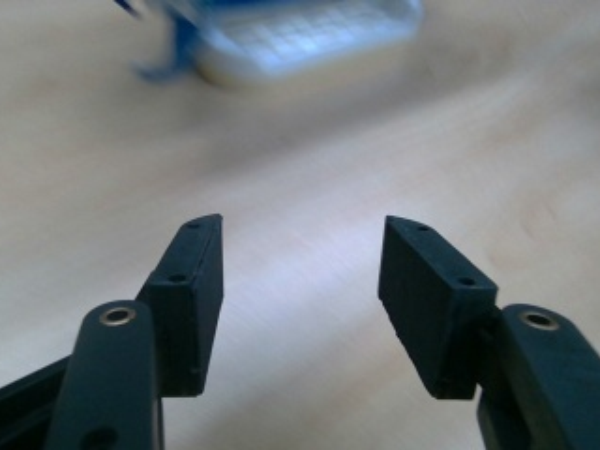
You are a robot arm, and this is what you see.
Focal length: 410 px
camera range to point (492, 329) (centimetres) = 7.5
camera range to point (212, 255) (centimetres) = 9.0
camera range to point (308, 377) (centimetres) = 14.4
camera range to point (396, 165) (centimetres) = 22.0
camera range to point (250, 347) (centimetres) = 14.7
camera range to point (317, 242) (centimetres) = 18.0
camera depth of point (366, 345) (centimetres) = 15.5
Euclidean distance point (492, 329) to point (366, 345) (centimetres) = 8.5
